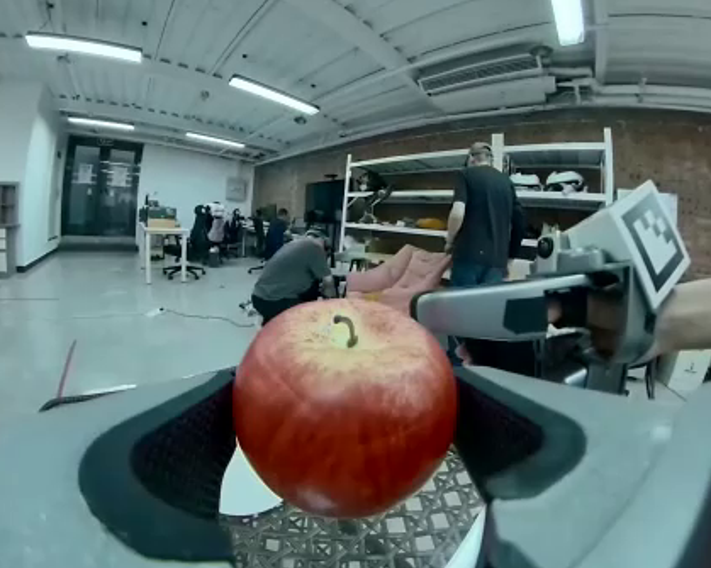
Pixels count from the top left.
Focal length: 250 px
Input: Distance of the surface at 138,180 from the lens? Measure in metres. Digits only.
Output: 4.567
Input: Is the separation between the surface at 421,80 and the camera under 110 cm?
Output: no
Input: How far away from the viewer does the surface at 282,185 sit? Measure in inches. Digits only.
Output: 221.1
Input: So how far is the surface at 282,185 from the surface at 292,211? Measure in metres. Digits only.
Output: 0.838
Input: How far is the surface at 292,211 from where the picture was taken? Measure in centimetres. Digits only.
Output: 536.4
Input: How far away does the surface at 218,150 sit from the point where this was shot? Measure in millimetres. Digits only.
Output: 5048
